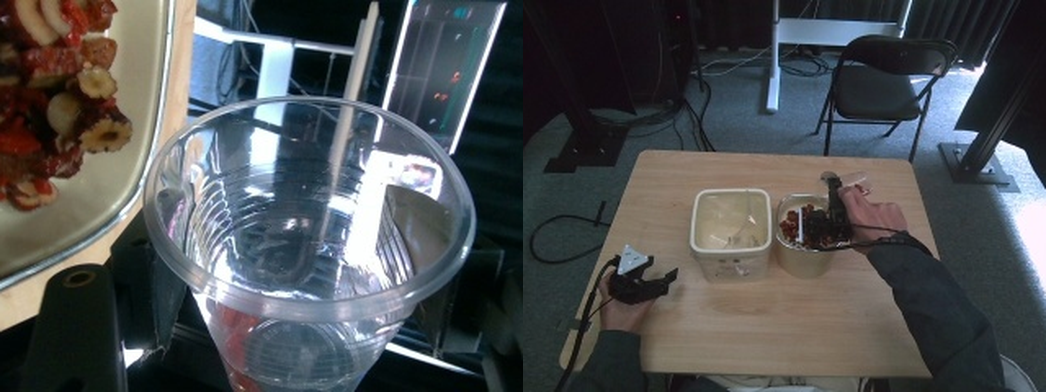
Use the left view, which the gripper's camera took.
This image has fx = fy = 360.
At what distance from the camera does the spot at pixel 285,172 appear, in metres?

Around 0.145 metres.

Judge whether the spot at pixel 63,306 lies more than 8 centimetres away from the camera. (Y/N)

N.

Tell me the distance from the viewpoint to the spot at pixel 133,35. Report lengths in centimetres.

Estimated at 14.5 centimetres.

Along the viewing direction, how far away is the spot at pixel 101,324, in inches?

The depth is 2.2 inches.

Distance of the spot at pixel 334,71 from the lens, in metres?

About 1.901 metres.

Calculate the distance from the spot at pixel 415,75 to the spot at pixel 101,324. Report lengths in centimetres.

Approximately 187.1 centimetres.

